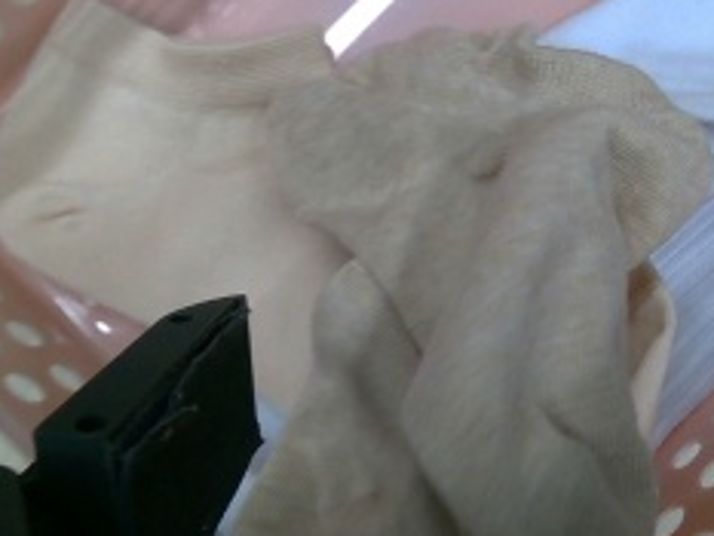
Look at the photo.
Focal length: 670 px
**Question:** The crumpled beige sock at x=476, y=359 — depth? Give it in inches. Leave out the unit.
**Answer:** 3.6

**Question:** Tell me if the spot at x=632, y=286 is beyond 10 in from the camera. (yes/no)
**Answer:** No

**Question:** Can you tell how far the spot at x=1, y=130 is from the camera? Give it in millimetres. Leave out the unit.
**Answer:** 190

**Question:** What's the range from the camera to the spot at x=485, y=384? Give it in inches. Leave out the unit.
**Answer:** 3.5

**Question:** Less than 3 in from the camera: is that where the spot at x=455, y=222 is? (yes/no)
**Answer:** No

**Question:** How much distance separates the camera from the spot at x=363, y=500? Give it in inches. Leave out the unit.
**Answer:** 4.7

